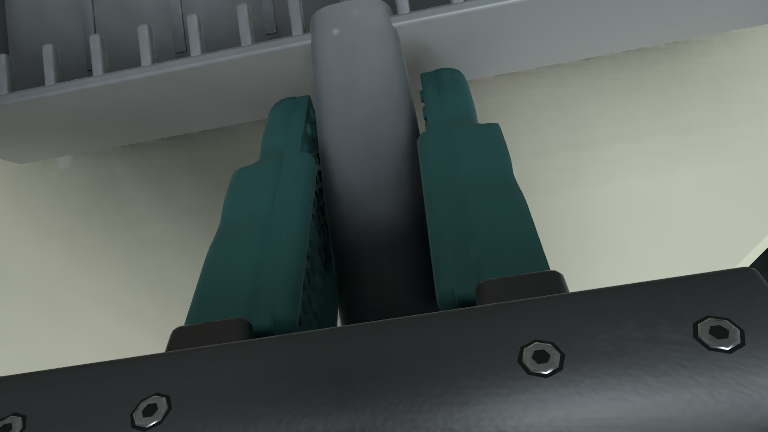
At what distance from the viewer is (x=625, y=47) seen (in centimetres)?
17.0

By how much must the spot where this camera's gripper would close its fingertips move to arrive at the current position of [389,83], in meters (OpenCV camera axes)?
(0.003, -0.007, -0.025)

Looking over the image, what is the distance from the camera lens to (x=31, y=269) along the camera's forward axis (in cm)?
21.7

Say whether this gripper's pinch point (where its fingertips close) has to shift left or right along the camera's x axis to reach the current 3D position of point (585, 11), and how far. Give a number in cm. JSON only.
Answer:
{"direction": "right", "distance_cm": 5.1}

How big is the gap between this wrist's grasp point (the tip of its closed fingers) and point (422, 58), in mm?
23

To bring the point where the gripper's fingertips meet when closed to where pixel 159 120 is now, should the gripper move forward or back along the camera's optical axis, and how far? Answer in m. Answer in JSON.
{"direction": "forward", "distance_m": 0.019}

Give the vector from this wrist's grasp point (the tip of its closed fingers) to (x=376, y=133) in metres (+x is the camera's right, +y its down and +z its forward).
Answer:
(0.001, 0.004, -0.027)

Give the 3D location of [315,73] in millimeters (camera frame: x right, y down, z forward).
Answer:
(-15, -32, 132)

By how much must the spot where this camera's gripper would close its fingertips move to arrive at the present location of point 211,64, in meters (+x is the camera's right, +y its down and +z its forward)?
(-0.039, -0.014, -0.014)

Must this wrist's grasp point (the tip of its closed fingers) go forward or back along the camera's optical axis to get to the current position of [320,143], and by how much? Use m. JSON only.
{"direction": "back", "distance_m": 0.022}

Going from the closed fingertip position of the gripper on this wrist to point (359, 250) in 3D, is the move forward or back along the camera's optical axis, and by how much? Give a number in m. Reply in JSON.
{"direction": "back", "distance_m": 0.031}

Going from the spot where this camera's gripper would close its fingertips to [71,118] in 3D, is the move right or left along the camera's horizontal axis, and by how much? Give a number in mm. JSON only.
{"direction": "left", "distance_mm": 83}

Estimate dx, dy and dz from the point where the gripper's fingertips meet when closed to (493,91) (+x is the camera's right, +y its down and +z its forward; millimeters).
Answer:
(40, -21, 51)

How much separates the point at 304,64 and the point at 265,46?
0.013 m

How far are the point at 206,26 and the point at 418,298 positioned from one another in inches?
4.82

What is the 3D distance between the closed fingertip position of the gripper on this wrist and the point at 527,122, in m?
0.071

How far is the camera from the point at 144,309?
21.0cm

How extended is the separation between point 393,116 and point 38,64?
13.7 cm

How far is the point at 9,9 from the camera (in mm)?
196

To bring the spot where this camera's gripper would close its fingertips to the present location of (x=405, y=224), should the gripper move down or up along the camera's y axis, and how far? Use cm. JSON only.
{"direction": "down", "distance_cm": 2.4}
